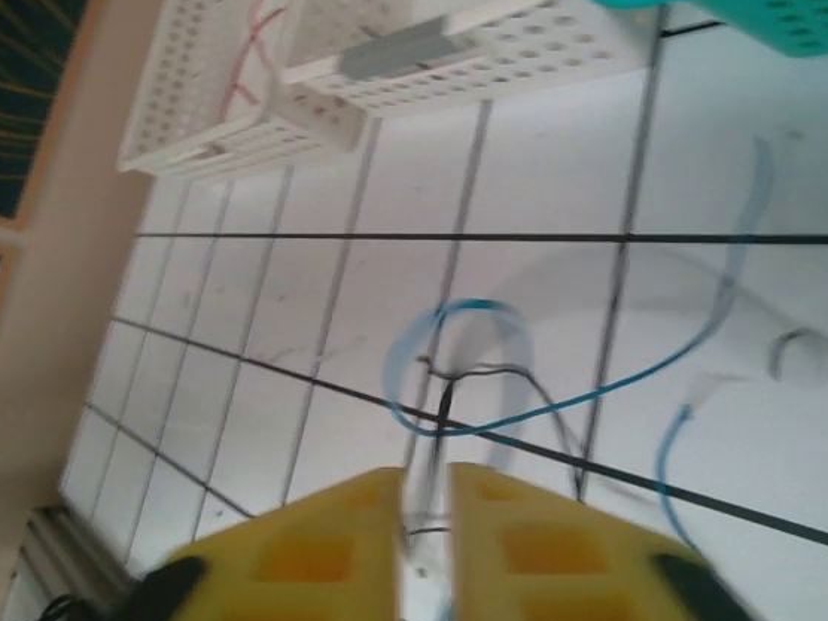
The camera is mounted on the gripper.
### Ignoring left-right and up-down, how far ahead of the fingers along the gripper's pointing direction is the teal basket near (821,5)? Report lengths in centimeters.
12.9

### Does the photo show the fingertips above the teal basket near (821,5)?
no

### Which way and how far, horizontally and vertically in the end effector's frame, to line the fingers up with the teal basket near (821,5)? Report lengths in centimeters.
right by 12.2, then up by 6.8

